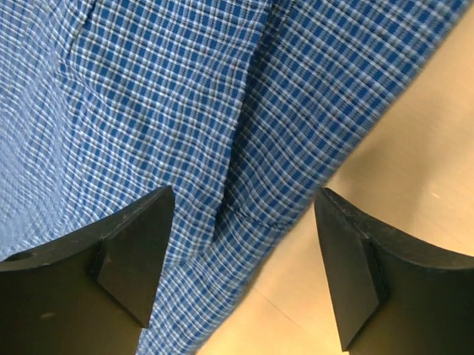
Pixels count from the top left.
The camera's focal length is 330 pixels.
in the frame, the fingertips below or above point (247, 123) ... below
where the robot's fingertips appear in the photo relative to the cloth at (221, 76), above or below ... below
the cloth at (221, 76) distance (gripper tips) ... 6 centimeters
